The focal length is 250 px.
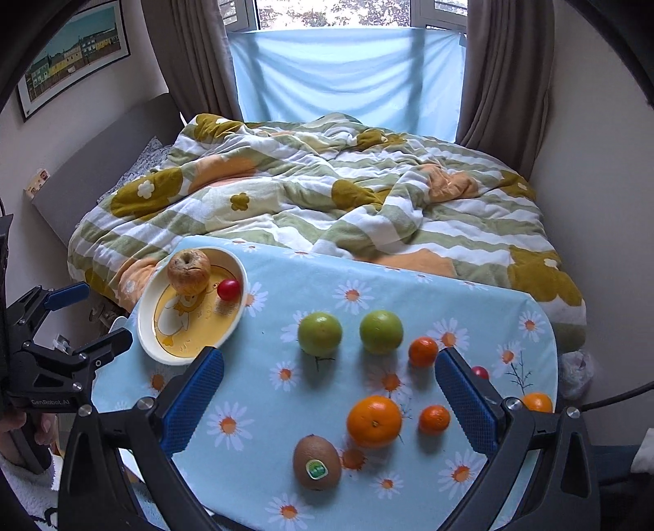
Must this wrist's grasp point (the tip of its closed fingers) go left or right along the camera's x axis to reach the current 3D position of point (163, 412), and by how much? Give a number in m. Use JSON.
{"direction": "left", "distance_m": 0.055}

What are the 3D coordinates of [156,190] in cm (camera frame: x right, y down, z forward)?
(-65.1, -33.7, 75.4)

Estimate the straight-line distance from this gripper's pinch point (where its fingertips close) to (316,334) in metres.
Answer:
0.14

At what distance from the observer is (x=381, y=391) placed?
272 millimetres

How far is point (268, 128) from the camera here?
1076 millimetres

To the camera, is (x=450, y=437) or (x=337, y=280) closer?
(x=450, y=437)

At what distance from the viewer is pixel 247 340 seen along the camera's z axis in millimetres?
321

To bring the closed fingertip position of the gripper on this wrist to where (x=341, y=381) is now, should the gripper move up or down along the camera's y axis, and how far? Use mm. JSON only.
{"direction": "down", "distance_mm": 86}

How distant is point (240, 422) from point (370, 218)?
0.50m

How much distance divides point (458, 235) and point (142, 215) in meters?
1.10

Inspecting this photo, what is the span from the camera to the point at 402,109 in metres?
1.12

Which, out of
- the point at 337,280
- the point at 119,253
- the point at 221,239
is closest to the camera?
the point at 337,280

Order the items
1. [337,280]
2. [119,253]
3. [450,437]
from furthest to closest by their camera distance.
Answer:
[119,253] → [337,280] → [450,437]

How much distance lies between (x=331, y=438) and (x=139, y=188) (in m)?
1.02

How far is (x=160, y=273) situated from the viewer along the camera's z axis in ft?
1.18

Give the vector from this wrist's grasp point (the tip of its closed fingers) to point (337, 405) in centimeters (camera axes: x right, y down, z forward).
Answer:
(1.0, 11.0, 13.7)

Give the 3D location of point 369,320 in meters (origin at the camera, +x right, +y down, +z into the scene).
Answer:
(0.048, 0.046, 0.281)

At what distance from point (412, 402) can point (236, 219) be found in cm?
70.3

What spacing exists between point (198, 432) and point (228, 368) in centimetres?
10.0

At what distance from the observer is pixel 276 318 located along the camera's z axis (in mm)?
338

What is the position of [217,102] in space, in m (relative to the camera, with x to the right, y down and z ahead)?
(-0.656, -1.054, 1.115)

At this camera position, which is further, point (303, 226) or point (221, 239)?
point (303, 226)

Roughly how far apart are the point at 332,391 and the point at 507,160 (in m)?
1.43

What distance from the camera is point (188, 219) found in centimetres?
72.1

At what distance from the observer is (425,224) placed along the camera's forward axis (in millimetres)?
699

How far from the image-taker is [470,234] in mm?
647
